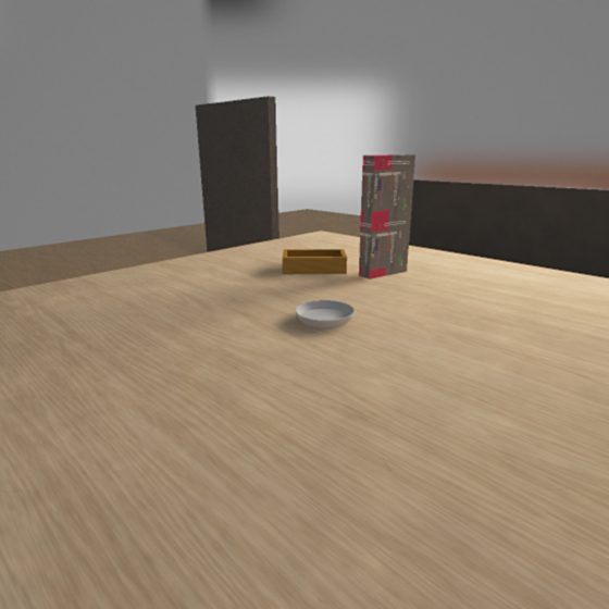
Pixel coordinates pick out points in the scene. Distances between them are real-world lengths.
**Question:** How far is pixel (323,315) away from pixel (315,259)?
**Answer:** 225 millimetres

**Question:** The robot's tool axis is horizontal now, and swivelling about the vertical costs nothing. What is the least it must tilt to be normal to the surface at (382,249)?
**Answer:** 0°

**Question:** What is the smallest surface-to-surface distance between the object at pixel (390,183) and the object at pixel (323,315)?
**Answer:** 170 millimetres

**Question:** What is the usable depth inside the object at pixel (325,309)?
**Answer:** 11 millimetres

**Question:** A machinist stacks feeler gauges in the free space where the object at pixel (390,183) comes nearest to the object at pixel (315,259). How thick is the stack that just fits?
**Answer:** 23 millimetres

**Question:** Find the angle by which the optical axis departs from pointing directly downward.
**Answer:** 70°

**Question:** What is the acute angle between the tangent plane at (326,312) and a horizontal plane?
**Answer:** 2°

